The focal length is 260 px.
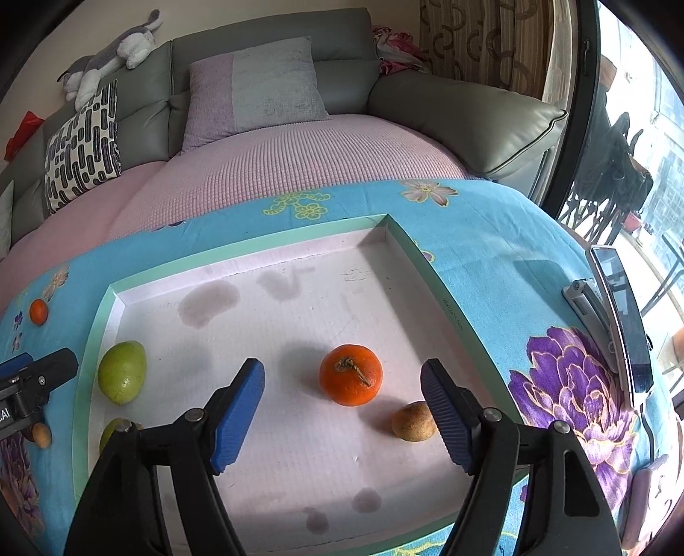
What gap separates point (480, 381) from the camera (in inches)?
5.38

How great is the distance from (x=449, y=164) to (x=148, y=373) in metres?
0.52

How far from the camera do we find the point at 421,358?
0.16m

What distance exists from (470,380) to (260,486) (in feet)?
0.46

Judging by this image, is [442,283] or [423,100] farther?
[423,100]

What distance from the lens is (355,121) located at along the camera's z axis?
54.8 cm

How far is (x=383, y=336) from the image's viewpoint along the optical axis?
0.17m

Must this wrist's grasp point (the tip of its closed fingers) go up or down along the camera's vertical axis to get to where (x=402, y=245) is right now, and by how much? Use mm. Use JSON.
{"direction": "up", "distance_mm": 77}

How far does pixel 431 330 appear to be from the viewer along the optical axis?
17.5 cm

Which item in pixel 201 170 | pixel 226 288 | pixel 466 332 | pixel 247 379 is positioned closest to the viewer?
pixel 247 379

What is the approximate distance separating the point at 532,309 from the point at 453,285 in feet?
0.25

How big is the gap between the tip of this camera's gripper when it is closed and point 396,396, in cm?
4.4

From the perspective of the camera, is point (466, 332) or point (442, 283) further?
point (442, 283)

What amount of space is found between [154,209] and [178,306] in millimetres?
265

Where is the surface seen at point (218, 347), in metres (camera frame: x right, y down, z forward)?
(-0.088, 0.038, 0.172)

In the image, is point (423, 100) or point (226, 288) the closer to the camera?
point (226, 288)

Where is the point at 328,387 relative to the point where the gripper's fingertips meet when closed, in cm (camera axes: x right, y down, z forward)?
(-0.7, 1.3, 0.4)

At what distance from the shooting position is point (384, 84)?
635mm

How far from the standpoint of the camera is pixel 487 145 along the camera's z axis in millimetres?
365

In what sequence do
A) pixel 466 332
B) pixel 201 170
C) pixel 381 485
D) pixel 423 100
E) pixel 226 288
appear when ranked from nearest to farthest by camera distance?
pixel 381 485 → pixel 466 332 → pixel 226 288 → pixel 201 170 → pixel 423 100

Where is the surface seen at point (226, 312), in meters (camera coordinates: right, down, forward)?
(-0.090, 0.015, 0.192)

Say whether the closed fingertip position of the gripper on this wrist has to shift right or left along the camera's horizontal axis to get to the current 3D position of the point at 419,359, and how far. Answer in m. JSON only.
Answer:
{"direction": "right", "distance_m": 0.050}

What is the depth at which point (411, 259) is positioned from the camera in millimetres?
202

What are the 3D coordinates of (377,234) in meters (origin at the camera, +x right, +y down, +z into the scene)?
(0.034, -0.055, 0.234)

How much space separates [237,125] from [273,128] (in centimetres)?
9.6

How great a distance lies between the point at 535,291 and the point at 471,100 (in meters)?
0.46

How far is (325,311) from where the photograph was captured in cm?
19.1
